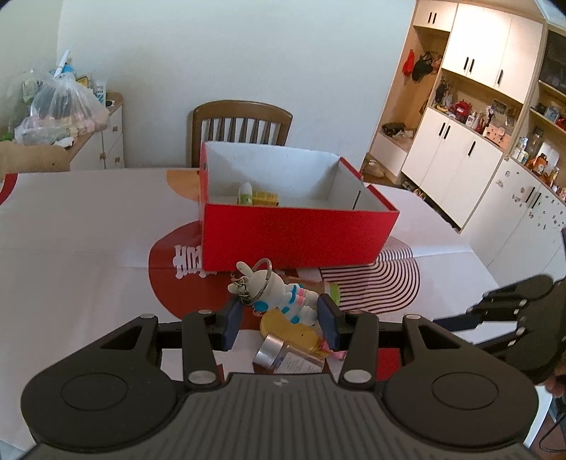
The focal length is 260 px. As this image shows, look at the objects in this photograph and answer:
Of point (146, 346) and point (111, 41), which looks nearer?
point (146, 346)

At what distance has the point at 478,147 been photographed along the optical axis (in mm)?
1678

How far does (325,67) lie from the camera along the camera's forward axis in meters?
1.025

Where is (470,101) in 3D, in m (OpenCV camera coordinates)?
(1.927, -1.366, 1.907)

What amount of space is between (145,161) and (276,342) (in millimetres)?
1140

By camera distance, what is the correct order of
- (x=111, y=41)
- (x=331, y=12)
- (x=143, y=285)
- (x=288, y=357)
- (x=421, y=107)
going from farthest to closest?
(x=421, y=107) > (x=331, y=12) > (x=111, y=41) > (x=143, y=285) > (x=288, y=357)

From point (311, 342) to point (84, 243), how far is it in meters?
0.359

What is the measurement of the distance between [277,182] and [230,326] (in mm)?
430

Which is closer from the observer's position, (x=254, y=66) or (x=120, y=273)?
(x=120, y=273)

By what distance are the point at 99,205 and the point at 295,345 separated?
0.403m

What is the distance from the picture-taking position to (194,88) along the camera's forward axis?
0.948 meters

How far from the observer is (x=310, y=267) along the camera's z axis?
39.3 centimetres

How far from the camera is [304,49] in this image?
944 mm

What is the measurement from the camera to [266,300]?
0.476 feet

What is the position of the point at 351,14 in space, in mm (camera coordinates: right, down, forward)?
(324, -1007, 854)

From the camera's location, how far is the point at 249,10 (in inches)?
30.39

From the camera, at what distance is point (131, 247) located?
0.346 metres

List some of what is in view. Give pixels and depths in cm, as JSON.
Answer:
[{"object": "wooden chair", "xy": [246, 116], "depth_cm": 107.9}, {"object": "white rabbit keychain", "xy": [279, 294], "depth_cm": 14.8}, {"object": "small pale bottle", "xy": [245, 194], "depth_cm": 42.9}, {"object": "open red box", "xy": [297, 241], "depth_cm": 34.3}]
